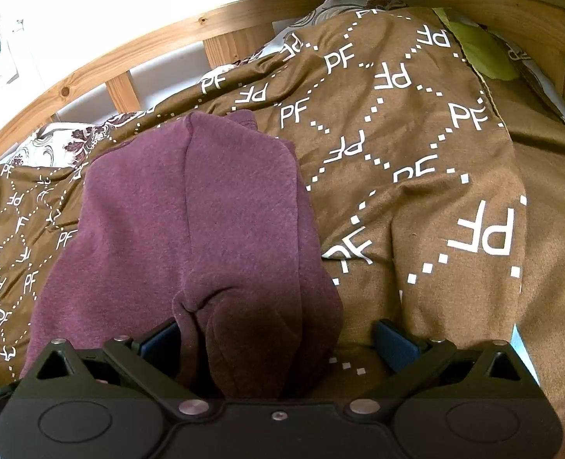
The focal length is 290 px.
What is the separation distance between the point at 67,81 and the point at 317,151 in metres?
0.484

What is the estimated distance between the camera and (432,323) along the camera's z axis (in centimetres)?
10.4

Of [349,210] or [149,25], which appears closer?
[349,210]

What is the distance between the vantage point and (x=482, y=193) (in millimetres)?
115

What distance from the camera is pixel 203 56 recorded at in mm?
420

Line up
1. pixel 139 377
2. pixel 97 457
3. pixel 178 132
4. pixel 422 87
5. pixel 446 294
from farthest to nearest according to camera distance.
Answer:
pixel 178 132
pixel 422 87
pixel 446 294
pixel 139 377
pixel 97 457

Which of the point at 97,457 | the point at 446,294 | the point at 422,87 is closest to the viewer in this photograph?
the point at 97,457

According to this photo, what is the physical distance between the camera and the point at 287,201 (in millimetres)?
152

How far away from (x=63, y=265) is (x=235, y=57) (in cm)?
40.8

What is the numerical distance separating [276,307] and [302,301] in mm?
12

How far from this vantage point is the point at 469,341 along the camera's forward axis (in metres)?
0.088

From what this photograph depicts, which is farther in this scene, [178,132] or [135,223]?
[178,132]

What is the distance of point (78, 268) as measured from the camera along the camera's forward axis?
0.157 m

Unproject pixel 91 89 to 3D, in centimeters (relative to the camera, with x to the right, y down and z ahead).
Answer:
(-33.6, -25.8, 39.4)

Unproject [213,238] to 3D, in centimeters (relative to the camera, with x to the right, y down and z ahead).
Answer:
(-3.6, 0.5, 14.8)

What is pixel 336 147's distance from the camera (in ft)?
0.717

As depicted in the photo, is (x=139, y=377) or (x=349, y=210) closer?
(x=139, y=377)

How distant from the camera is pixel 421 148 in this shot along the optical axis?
0.160 metres

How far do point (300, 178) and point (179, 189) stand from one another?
0.077 meters

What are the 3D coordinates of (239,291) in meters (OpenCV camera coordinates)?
(-0.018, 0.026, 0.119)

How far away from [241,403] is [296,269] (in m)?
0.076

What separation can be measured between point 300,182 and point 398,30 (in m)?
0.182

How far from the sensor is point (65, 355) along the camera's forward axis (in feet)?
0.201
